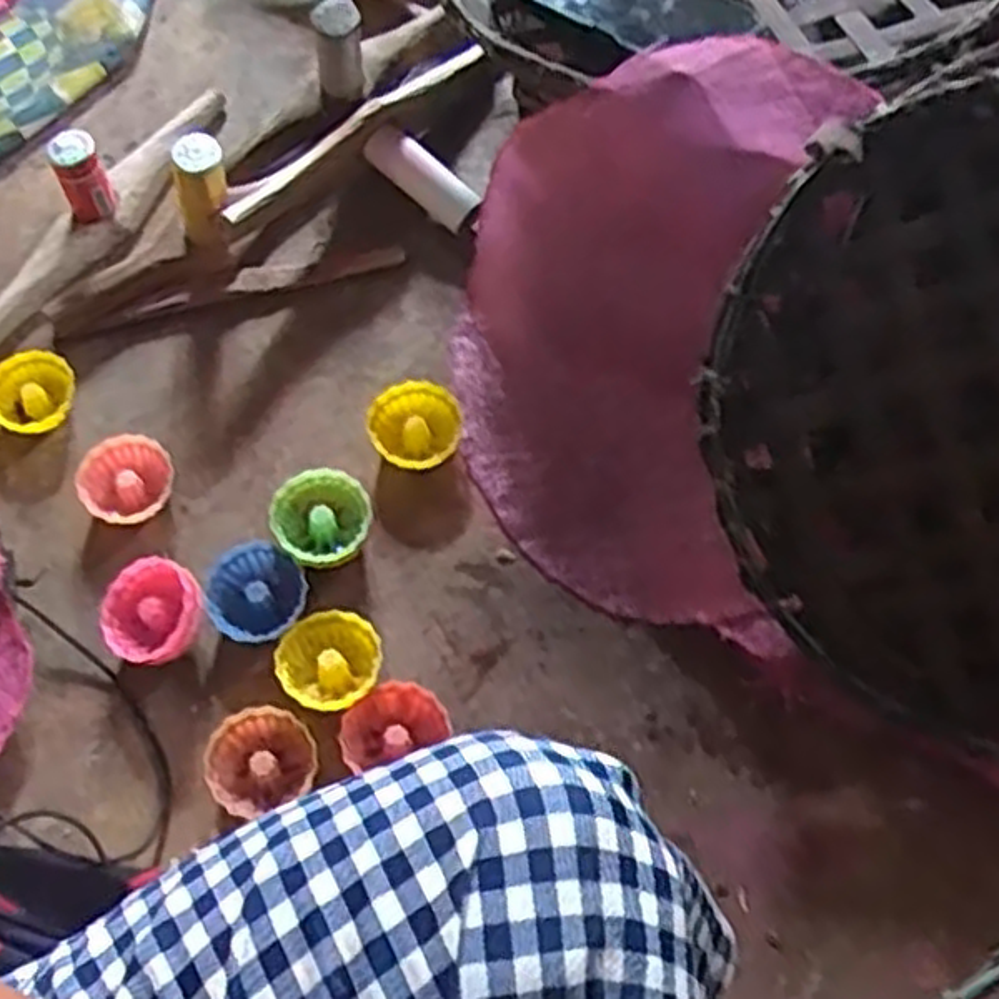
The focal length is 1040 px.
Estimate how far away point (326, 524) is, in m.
0.65
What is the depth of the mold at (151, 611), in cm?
64.5
